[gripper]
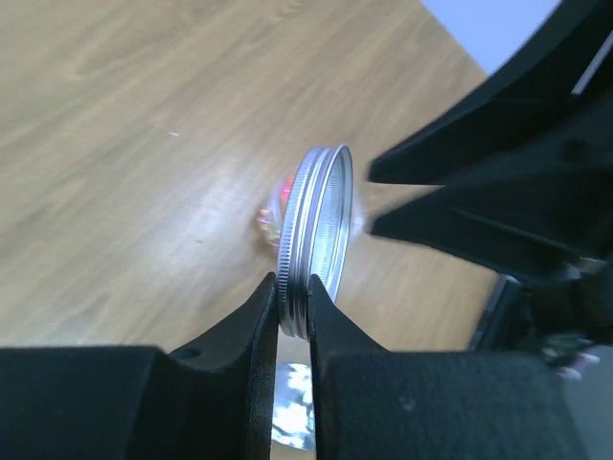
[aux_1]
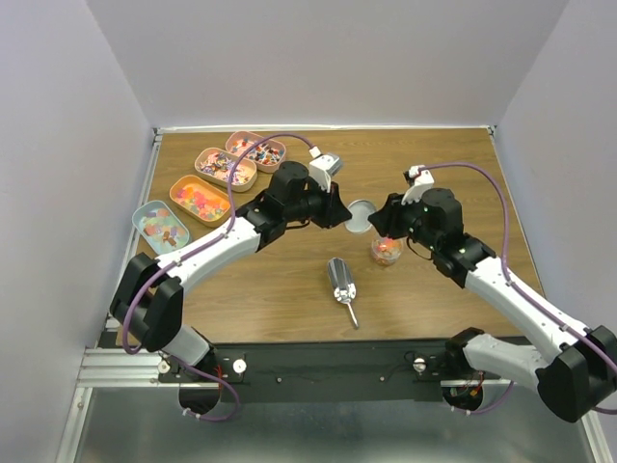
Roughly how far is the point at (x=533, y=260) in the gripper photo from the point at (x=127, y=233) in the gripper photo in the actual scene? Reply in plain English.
Taking depth into account, the point at (x=533, y=260) in the gripper photo and the point at (x=127, y=233) in the gripper photo are 11.3 inches apart.
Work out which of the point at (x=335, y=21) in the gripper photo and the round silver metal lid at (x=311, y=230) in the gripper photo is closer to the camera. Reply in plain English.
Of the point at (x=335, y=21) in the gripper photo and the round silver metal lid at (x=311, y=230) in the gripper photo, the camera is closer to the round silver metal lid at (x=311, y=230) in the gripper photo.
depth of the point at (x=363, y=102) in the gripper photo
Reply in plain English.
From where the picture was taken, the point at (x=363, y=102) in the gripper photo is about 17.7 inches away.
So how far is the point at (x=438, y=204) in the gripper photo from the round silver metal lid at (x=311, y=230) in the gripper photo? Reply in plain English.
distance from the point at (x=438, y=204) in the gripper photo to the round silver metal lid at (x=311, y=230) in the gripper photo is roughly 2.2 inches
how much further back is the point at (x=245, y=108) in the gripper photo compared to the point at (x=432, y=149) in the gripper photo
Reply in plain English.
Taking the point at (x=432, y=149) in the gripper photo as the reference, the point at (x=245, y=108) in the gripper photo is farther away by 8.2 inches.
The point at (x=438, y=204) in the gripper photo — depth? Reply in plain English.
The point at (x=438, y=204) in the gripper photo lies at roughly 5.8 inches from the camera.
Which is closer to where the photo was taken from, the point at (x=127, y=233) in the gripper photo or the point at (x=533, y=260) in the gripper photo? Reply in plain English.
Looking at the point at (x=127, y=233) in the gripper photo and the point at (x=533, y=260) in the gripper photo, what sits nearer the lens is the point at (x=533, y=260) in the gripper photo.
